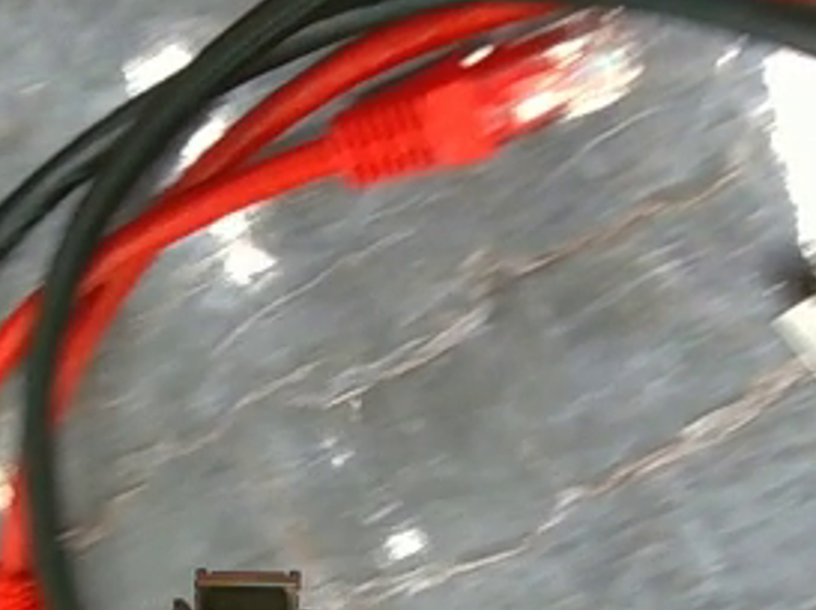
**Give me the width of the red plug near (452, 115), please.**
About 1.4 centimetres, judging by the image.

